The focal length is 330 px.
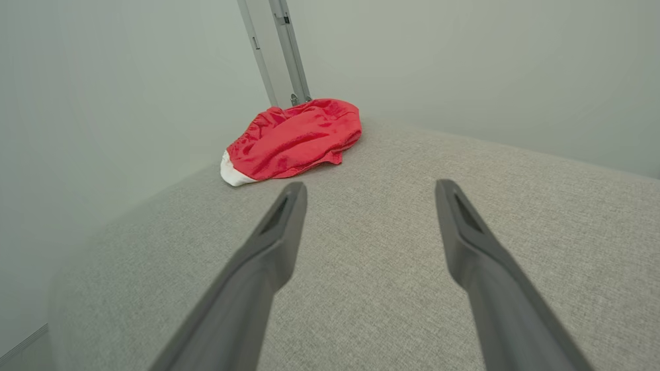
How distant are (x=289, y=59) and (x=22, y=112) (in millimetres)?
622

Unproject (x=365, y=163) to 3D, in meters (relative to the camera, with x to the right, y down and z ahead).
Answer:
(0.045, -0.028, 0.411)

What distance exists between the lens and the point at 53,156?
2.038ft

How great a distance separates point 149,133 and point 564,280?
779 mm

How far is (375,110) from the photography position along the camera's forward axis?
84.0 cm

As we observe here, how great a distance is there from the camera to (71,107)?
621mm

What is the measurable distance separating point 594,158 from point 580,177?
29.9 centimetres

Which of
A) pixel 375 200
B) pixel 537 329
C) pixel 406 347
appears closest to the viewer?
pixel 537 329

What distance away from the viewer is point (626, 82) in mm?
430

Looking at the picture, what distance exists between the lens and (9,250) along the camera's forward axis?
612 millimetres

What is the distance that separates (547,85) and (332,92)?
1.835ft

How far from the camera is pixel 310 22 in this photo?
2.786 feet

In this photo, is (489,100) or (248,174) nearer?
(248,174)

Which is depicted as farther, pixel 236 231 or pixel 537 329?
pixel 236 231

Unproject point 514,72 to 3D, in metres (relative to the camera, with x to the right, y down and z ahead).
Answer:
(0.328, -0.200, 0.542)

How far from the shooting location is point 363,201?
1.137ft

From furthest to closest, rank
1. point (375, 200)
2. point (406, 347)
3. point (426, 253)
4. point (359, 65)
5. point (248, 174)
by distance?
point (359, 65) → point (248, 174) → point (375, 200) → point (426, 253) → point (406, 347)

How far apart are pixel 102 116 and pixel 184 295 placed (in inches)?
20.75

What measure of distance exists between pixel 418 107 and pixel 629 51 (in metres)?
0.395

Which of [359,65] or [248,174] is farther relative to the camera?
[359,65]

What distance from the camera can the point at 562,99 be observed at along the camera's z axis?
505mm

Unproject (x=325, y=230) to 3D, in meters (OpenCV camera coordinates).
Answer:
(-0.004, 0.044, 0.325)

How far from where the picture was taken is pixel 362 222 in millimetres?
321
